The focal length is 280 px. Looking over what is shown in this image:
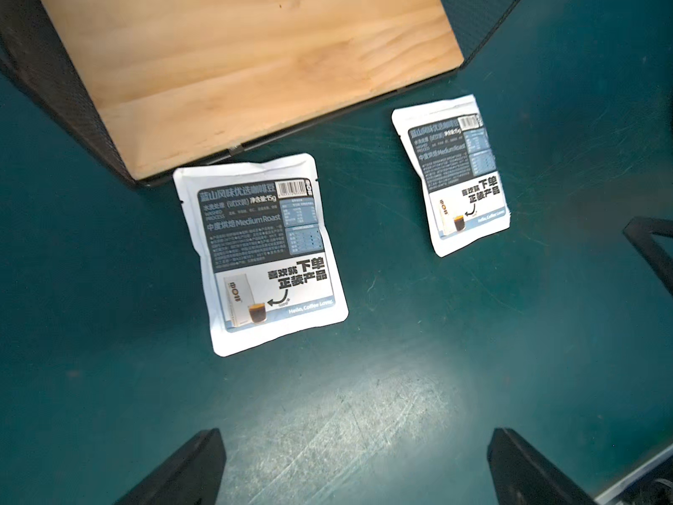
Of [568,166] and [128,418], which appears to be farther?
[568,166]

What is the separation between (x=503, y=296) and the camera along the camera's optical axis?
0.840 ft

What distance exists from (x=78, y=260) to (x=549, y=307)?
386 mm

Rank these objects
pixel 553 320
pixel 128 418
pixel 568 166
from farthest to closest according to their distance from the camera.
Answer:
pixel 568 166, pixel 553 320, pixel 128 418

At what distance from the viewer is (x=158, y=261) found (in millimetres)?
199

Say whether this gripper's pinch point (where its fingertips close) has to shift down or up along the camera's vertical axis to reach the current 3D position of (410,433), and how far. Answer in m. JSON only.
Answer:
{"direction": "down", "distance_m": 0.087}

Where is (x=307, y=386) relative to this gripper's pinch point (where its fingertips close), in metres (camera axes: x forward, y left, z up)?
(0.119, 0.029, -0.041)

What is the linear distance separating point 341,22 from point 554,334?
0.330m

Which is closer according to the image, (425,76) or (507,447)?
(507,447)

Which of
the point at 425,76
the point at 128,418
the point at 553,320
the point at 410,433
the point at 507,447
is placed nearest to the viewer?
the point at 507,447

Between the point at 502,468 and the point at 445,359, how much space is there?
0.175 meters

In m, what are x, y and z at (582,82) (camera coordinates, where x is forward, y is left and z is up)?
(0.303, -0.277, 0.179)

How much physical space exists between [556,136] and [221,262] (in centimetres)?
34.7

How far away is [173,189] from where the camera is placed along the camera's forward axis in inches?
8.08

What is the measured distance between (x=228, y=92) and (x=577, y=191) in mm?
347

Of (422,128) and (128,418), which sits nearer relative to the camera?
(128,418)

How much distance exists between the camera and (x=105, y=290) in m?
0.191

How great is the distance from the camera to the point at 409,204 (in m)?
0.243

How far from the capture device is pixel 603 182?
11.72 inches

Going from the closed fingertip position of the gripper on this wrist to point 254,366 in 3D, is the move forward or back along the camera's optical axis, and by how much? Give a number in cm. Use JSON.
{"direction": "forward", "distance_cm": 11.3}

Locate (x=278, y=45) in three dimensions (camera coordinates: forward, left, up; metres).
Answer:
(0.218, 0.042, 0.143)

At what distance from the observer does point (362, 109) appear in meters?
0.241

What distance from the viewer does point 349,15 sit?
0.232 metres

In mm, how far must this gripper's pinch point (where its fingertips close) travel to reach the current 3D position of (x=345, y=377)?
131

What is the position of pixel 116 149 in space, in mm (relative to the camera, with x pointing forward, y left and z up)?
(192, 138, 61)

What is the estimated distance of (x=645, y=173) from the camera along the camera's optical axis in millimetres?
315

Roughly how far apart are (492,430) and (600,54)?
41.0 cm
